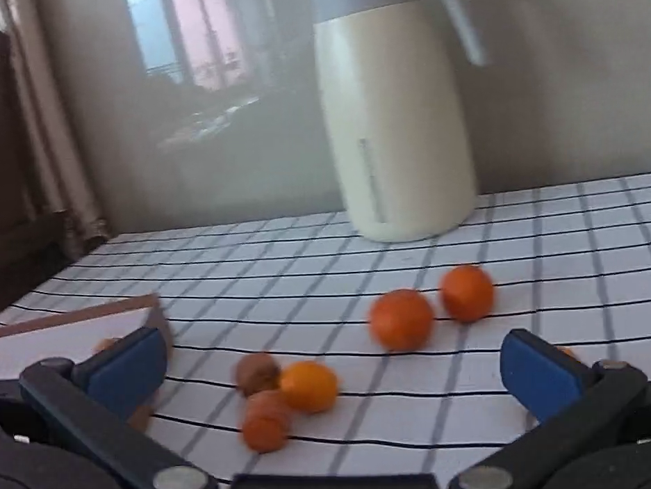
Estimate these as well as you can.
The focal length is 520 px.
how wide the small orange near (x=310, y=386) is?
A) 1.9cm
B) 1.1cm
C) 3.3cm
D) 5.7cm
C
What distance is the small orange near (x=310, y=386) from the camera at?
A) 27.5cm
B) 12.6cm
A
